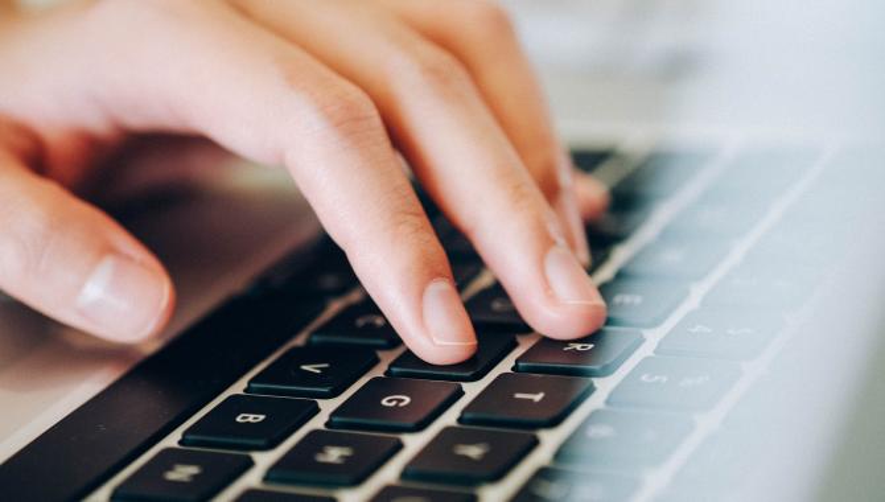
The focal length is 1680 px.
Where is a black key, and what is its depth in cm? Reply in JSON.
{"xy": [526, 400], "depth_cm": 25.7}
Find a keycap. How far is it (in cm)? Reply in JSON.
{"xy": [250, 423], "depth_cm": 26.2}
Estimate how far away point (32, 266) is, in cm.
30.1
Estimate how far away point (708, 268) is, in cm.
30.7
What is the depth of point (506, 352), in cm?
28.1
